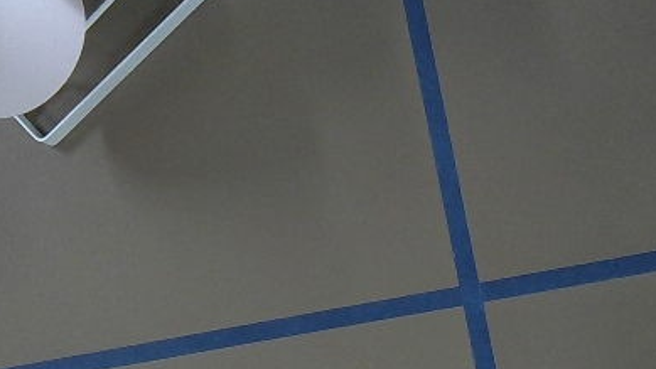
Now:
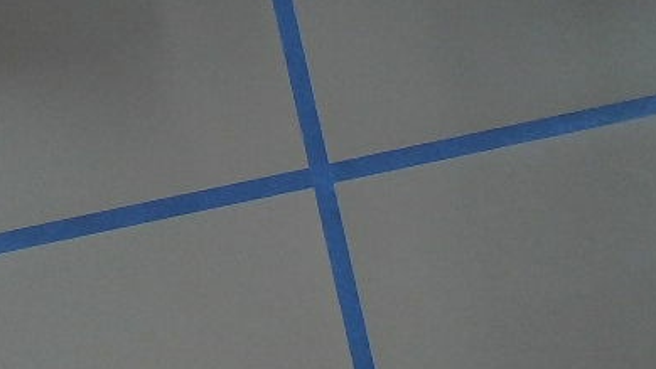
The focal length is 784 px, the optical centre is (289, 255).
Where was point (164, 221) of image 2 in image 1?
[319, 333]
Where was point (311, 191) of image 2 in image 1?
[460, 309]
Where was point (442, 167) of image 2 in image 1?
[594, 289]
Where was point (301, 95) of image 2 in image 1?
[453, 214]
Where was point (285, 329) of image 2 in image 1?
out of view
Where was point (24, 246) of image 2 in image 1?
[192, 352]
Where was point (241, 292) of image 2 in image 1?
out of view
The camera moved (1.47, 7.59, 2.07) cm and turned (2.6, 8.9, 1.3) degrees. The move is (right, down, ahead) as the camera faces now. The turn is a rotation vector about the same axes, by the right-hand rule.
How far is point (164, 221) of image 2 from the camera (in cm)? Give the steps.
In image 1: (319, 333)
Lens distortion: small
Without the rotation = (319, 333) rotated by (-2.6, -8.9, -1.3) degrees = (199, 370)
Shift in y = 370 - 221 = 149 px
Pixels from centre = 370 - 255 = 115 px
Depth = (focal length * move down - pixels from centre * move ahead) / shift = (784 * 7.59 - 115 * 2.07) / 149 = (5950.56 - 238.05) / 149 = 5712.51 / 149 = 38.3 cm
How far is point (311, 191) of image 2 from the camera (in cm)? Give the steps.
In image 1: (460, 309)
Lens distortion: small
Without the rotation = (460, 309) rotated by (-2.6, -8.9, -1.3) degrees = (338, 341)
Shift in y = 341 - 191 = 150 px
Pixels from centre = 341 - 255 = 86 px
Depth = (focal length * move down - pixels from centre * move ahead) / shift = (784 * 7.59 - 86 * 2.07) / 150 = (5950.56 - 178.02) / 150 = 5772.54 / 150 = 38.5 cm
